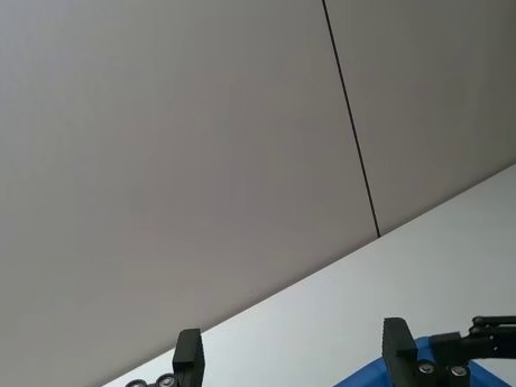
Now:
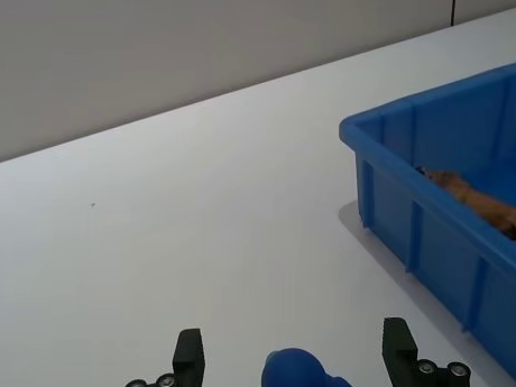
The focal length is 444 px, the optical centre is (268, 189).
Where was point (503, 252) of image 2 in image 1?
out of view
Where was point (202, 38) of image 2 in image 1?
[143, 310]
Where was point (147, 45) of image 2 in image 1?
[92, 329]
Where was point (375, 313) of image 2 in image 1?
out of view
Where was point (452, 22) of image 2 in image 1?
[378, 233]
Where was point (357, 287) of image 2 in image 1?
out of view
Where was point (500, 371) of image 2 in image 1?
out of view
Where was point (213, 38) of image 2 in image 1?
[154, 307]
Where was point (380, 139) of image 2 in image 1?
out of view
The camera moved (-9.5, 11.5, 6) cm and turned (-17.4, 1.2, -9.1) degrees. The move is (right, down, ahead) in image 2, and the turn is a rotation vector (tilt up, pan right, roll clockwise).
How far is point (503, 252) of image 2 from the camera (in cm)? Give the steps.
Match in image 1: out of view, so can't triangulate
Depth: about 16.0 cm
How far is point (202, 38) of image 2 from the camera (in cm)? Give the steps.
Match in image 1: (143, 310)
Lens distortion: small
With the camera's turn undone = (143, 310) rotated by (17.4, -1.2, 9.1) degrees = (130, 152)
Shift in y = 152 - 38 = 114 px
Pixels from centre = 152 - 189 = -37 px
Depth = (focal length * move down - pixels from centre * move ahead) / shift = (444 * 11.5 - (-37) * 6) / 114 = (5106 - (-222)) / 114 = 5328 / 114 = 46.7 cm
